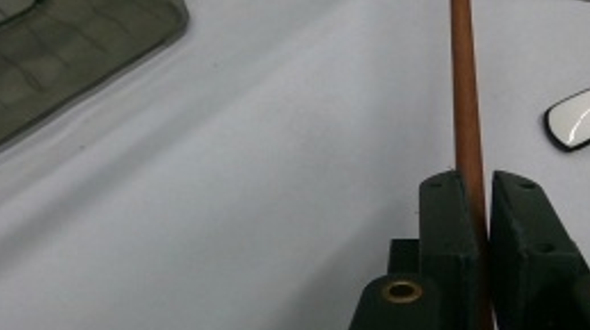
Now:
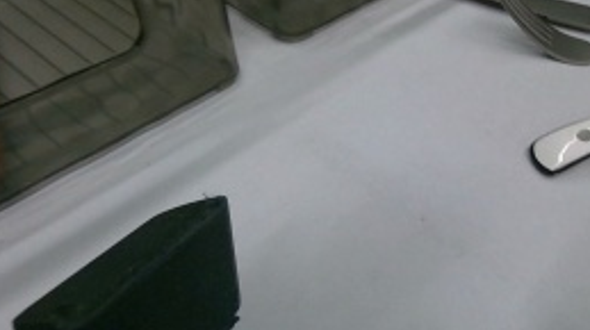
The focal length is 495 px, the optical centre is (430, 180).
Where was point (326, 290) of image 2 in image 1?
[303, 307]
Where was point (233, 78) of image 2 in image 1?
[183, 28]
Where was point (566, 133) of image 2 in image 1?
[588, 98]
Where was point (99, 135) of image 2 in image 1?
[14, 114]
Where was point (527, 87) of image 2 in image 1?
[541, 34]
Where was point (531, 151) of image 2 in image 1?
[546, 120]
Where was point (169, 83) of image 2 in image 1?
[99, 42]
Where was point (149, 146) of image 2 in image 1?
[83, 123]
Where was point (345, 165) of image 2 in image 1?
[322, 142]
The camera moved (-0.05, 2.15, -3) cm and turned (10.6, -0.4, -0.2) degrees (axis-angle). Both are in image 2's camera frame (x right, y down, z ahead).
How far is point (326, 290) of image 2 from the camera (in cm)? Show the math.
Same point in image 1: (303, 307)
Lens distortion: small
Corrected for the turn = (303, 307) rotated by (-10.6, 0.4, 0.2) degrees = (297, 410)
Parallax in y = 410 − 290 = 120 px
Pixels from centre = 410 − 180 = 230 px
Depth = (focal length × move down − pixels from centre × move ahead) ÷ parallax = (495 × 2.15 − 230 × (-3)) ÷ 120 = (1064.25 − (-690)) ÷ 120 = 1754.25 ÷ 120 = 14.6 cm
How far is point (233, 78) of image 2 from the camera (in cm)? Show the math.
Same point in image 1: (183, 28)
Lens distortion: small
Corrected for the turn = (183, 28) rotated by (-10.6, 0.4, 0.2) degrees = (197, 123)
Parallax in y = 123 − 78 = 45 px
Pixels from centre = 123 − 180 = -57 px
Depth = (focal length × move down − pixels from centre × move ahead) ÷ parallax = (495 × 2.15 − (-57) × (-3)) ÷ 45 = (1064.25 − 171) ÷ 45 = 893.25 ÷ 45 = 19.9 cm
